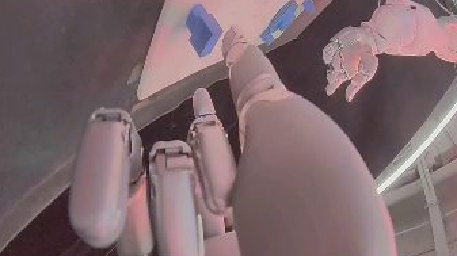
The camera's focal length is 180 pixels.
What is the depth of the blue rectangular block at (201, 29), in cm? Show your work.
Real size ≈ 2.1 cm
Edges: (190, 41), (213, 18)
Size in the image = sqrt((213 - 190)^2 + (41 - 18)^2) = 33 px
Distance = focal length * real size / size in the image = 180 * 2.1 / 33 = 11.5 cm
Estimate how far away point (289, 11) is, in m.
0.28
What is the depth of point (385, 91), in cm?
109.2
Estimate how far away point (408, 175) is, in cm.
240.2
